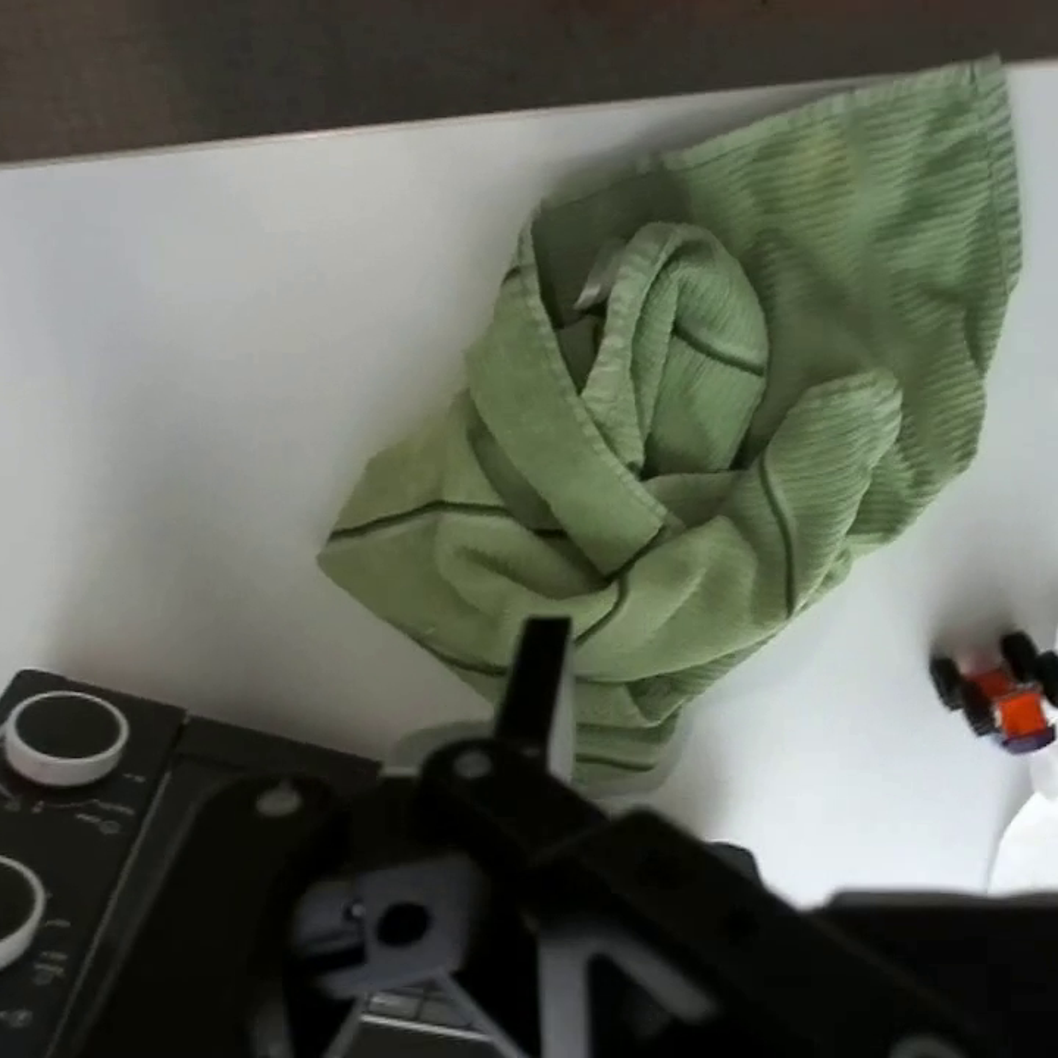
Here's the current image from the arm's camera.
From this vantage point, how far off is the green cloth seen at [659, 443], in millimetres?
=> The camera sees the green cloth seen at [659, 443] at a depth of 466mm.
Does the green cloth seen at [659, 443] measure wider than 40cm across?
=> no
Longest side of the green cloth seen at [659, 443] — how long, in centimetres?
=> Taking its longest dimension, the green cloth seen at [659, 443] measures about 34.8cm.
